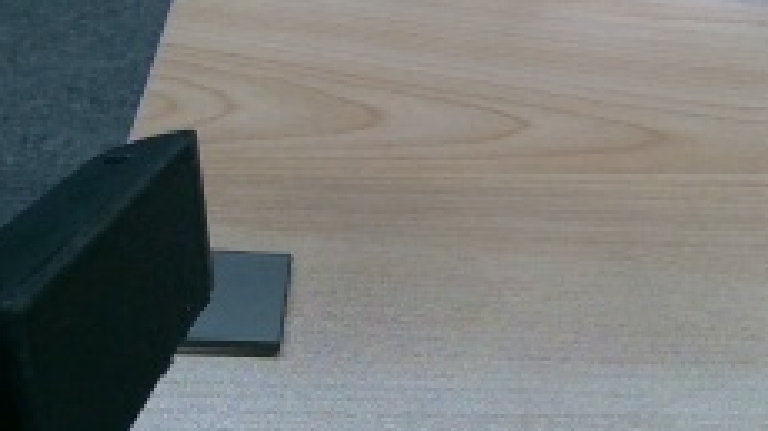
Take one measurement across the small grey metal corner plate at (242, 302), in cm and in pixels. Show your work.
True span ≈ 2.4 cm
Edge pixels: (230, 357), (241, 250)
Span in the image = sqrt((241 - 230)^2 + (357 - 250)^2) = 108 px
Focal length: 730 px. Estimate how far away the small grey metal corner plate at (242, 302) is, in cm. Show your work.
Distance from the camera = focal length * true span / span in the image = 730 * 2.4 / 108 = 16.2 cm
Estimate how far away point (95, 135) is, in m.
1.076
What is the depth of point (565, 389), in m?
0.164
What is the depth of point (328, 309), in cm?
16.8
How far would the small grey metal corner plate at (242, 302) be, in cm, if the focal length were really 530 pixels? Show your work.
Distance from the camera = focal length * true span / span in the image = 530 * 2.4 / 108 = 11.8 cm
